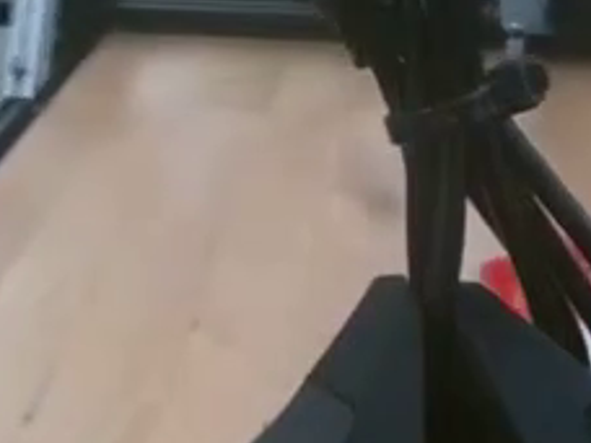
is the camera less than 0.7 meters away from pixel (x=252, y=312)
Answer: yes
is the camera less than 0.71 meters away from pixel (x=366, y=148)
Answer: yes
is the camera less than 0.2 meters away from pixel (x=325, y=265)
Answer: no
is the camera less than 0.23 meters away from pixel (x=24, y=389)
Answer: no
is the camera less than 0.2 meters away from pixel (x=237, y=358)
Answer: no
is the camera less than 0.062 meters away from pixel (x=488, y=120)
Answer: no
